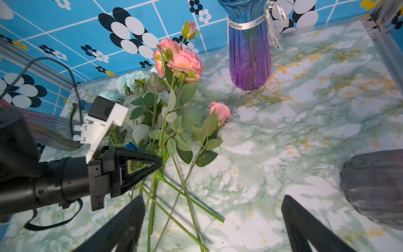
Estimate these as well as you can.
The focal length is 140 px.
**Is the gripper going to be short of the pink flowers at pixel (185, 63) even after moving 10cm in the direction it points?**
yep

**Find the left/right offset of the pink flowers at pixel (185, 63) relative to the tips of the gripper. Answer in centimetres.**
Just about 4.2cm left.

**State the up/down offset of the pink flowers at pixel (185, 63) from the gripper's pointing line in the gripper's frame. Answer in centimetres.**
Moving 6.6cm up aligns it.

